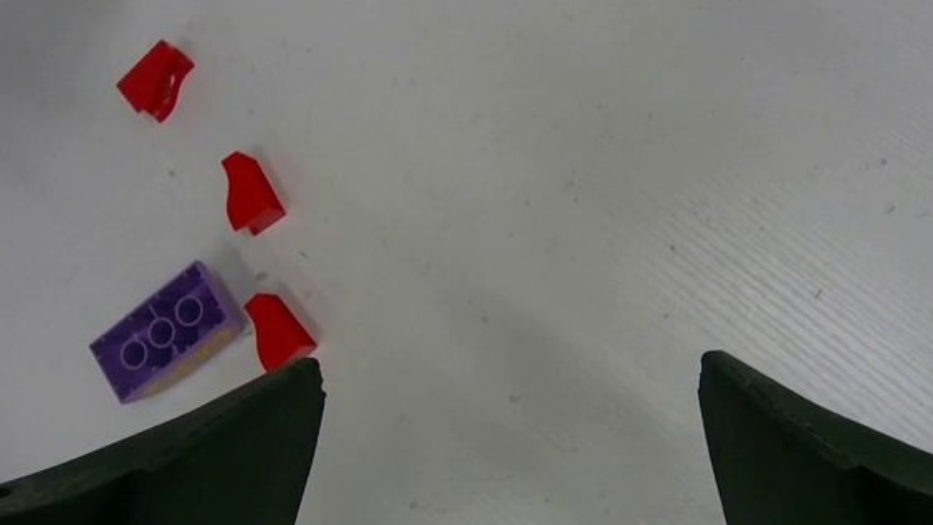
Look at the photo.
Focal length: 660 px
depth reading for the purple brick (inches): 11.1
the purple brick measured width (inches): 1.4
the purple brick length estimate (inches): 2.5
